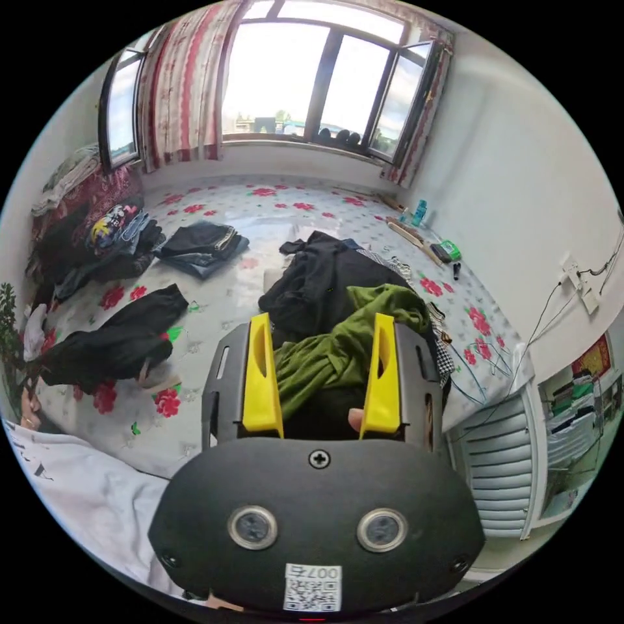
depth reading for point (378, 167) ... 137 centimeters
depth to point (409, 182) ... 132 centimeters
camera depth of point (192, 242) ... 62 centimeters
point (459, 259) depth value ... 109 centimeters
